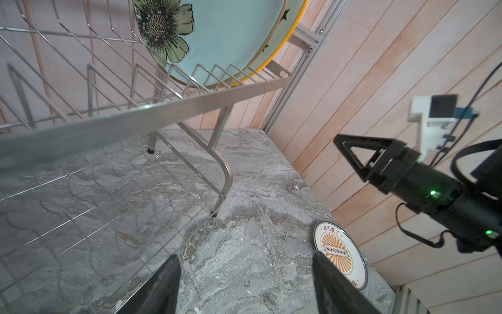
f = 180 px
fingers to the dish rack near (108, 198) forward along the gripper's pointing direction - 21 centimetres.
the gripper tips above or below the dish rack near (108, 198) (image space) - Below.
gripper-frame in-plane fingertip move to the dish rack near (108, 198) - Left by 27 centimetres, then down by 13 centimetres.
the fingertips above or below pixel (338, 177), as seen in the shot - Below.
